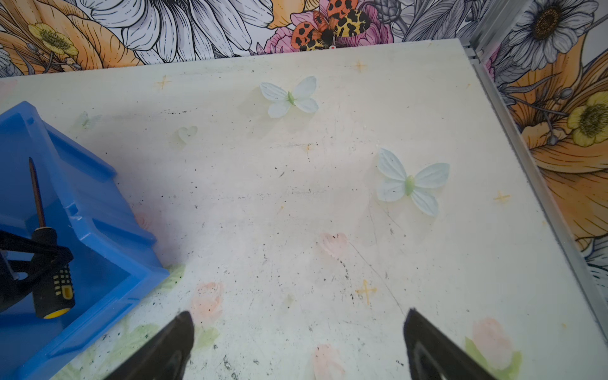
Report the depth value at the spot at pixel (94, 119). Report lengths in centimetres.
38.6
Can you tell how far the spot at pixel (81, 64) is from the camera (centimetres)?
45.3
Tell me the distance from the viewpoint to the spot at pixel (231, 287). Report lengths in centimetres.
27.3
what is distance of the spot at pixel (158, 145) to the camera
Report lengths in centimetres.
35.8
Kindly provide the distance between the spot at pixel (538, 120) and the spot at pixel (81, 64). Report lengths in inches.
34.8
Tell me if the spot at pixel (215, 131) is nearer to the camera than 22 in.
Yes
